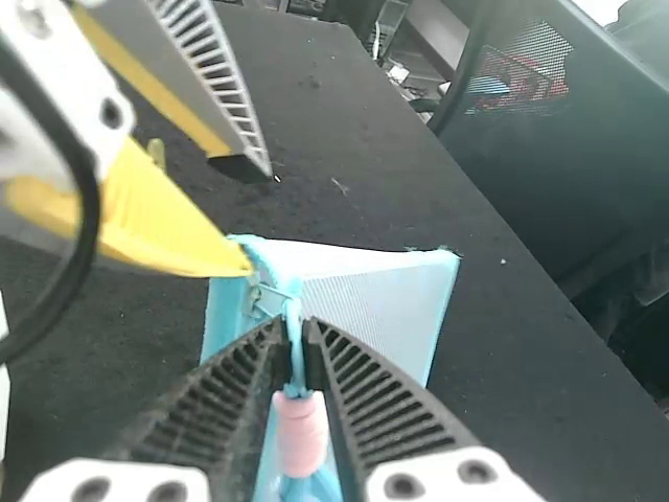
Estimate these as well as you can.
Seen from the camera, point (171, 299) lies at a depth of 0.312 m.
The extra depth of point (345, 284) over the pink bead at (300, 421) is 0.041 m.
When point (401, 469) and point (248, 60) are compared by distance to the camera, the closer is point (401, 469).
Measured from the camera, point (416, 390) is 0.098 m away.
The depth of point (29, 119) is 0.071 m.
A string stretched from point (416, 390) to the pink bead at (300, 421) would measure 0.053 m.
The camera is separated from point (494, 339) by 0.397 m.
